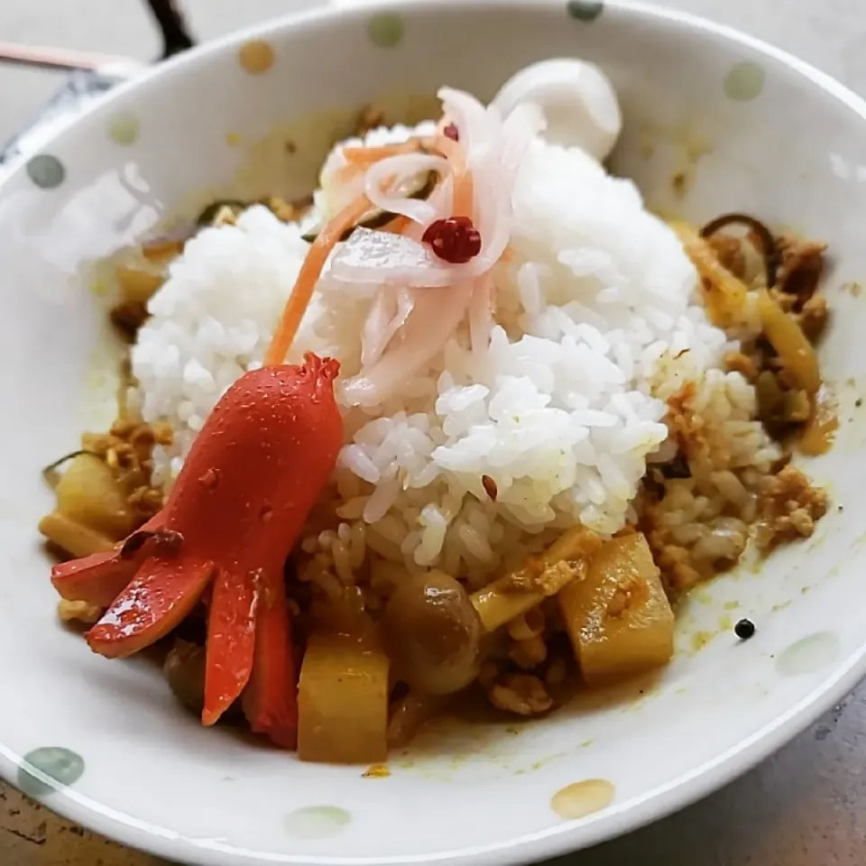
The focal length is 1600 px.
From where the picture was taken, the red octopus sausage is about 10.7 in away.
The distance from the camera to the mound of rice is 11.4 in.
The shredded carrot strip at (311, 278) appears at a camera distance of 12.0 in.
Looking through the camera, pixel (461, 242) is about 11.5 in away.
Seen from the camera, pixel (532, 414) lies at a depth of 11.3 in.
Pixel (130, 573) lies at roughly 10.8 in from the camera.
Relative to the camera, pixel (440, 488) sits at a depth of 11.5 in.
